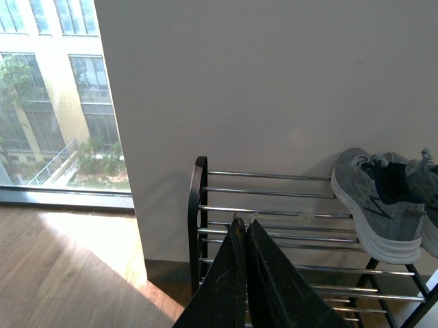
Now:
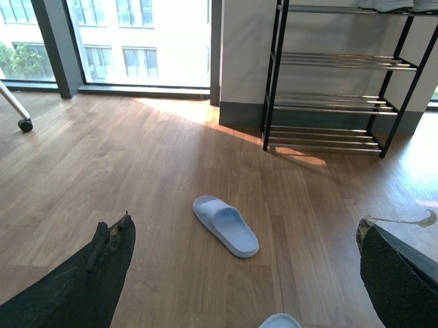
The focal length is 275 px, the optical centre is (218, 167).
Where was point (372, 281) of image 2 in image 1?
on the gripper
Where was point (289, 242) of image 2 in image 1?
hidden
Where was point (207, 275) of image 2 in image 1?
hidden
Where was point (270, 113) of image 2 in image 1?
hidden
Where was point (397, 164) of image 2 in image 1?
hidden
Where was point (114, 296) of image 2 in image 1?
on the gripper
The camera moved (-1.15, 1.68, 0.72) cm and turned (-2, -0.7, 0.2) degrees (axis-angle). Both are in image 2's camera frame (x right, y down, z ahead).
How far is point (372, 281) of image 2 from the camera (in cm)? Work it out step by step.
Match in image 1: it moves with the camera, so can't triangulate
Depth ~ 9.0 cm
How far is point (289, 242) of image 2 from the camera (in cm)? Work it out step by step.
Match in image 1: hidden, so can't triangulate
Depth ~ 73.2 cm
